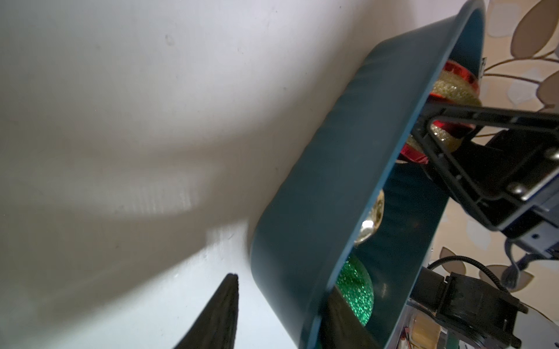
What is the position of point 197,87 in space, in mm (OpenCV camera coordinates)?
(-34, -34, 82)

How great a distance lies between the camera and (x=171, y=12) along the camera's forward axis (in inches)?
2.80

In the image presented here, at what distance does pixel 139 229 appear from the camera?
3.37 inches

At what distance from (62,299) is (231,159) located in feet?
0.274

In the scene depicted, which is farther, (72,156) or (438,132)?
(438,132)

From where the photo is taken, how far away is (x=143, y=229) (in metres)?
0.087

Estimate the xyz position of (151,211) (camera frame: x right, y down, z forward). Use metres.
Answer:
(-0.057, 0.016, 0.087)

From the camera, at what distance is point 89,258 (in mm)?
77

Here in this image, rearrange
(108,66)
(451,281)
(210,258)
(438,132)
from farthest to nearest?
(451,281), (438,132), (210,258), (108,66)

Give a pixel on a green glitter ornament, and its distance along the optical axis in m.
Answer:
(356, 289), 0.137 m

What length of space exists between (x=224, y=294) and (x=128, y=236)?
4.8cm

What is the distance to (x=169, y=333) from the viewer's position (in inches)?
4.23

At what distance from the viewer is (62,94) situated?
60 mm

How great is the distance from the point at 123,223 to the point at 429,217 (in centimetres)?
25.4

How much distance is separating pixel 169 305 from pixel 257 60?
0.420ft

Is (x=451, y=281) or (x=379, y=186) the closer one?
(x=379, y=186)

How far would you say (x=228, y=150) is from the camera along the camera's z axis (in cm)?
10.0

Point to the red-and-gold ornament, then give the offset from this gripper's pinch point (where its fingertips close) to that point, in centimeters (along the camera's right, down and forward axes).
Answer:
(453, 88), offset (11.9, -10.5, 3.7)

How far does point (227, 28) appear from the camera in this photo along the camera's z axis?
3.29 inches

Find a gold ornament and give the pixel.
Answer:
(373, 217)

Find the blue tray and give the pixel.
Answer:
(318,181)
